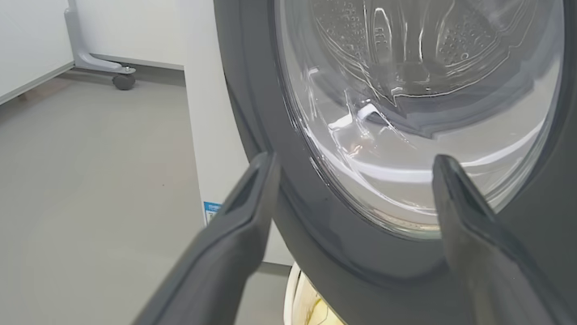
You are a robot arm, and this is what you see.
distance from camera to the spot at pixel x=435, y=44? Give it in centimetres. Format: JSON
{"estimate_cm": 44.1}
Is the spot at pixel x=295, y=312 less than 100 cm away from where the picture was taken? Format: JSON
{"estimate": true}
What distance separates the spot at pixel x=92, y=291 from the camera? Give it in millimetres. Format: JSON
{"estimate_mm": 671}
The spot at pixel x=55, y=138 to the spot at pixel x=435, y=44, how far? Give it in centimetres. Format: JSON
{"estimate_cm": 90.9}
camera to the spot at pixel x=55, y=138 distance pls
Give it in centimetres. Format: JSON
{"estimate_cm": 100.9}
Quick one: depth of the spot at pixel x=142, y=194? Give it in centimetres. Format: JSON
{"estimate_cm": 84.6}
